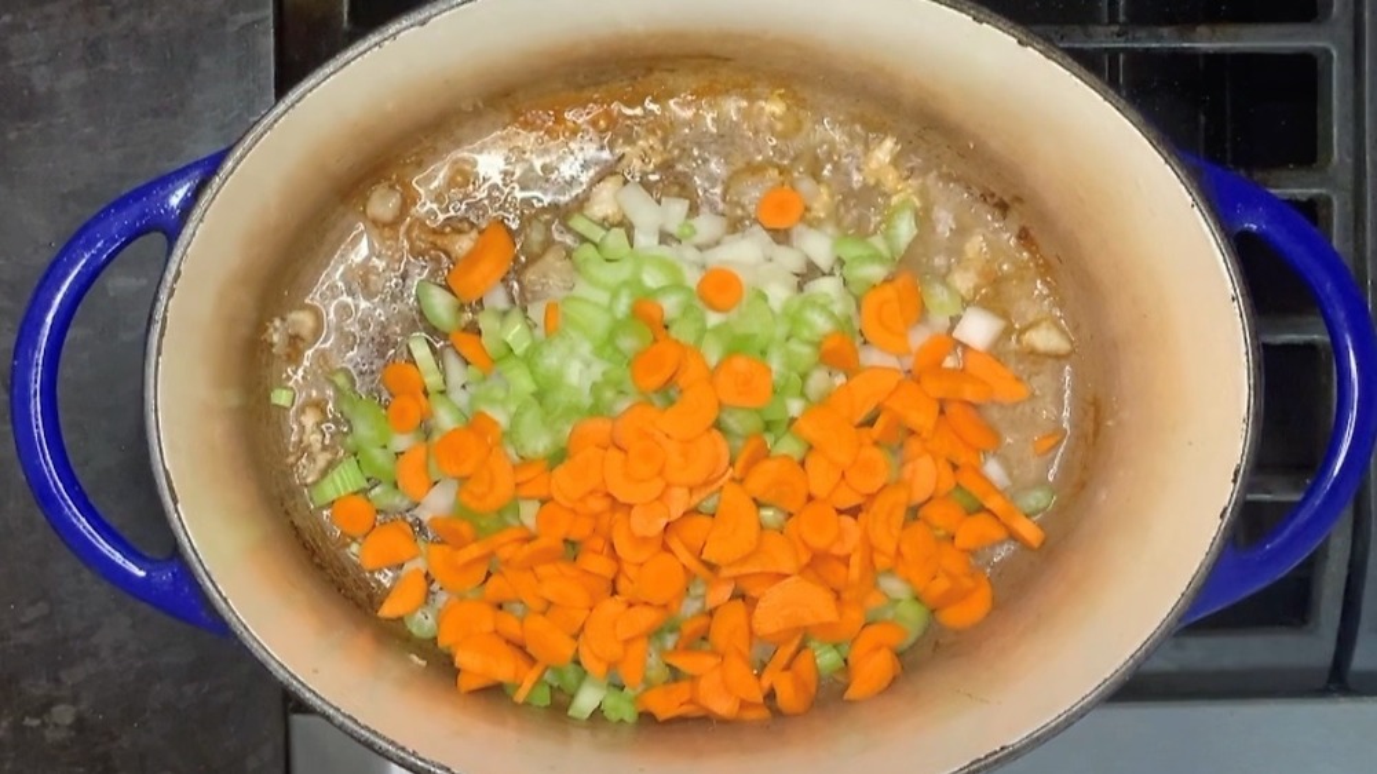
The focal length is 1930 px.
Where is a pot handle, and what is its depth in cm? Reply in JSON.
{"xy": [43, 395], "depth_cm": 52.1}
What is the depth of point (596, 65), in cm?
60.5
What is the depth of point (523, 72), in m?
0.598
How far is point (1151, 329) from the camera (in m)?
0.583
